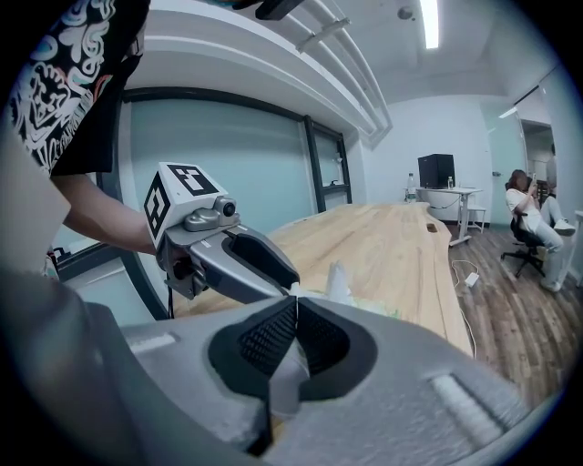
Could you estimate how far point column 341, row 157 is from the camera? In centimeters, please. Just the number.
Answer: 210.7
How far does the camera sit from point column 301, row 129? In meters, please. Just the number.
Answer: 1.424
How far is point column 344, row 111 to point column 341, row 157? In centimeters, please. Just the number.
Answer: 74.1
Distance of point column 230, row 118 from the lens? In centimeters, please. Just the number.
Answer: 85.8
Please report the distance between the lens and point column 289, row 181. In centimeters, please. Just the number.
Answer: 136.4
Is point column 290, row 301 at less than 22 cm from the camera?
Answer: yep
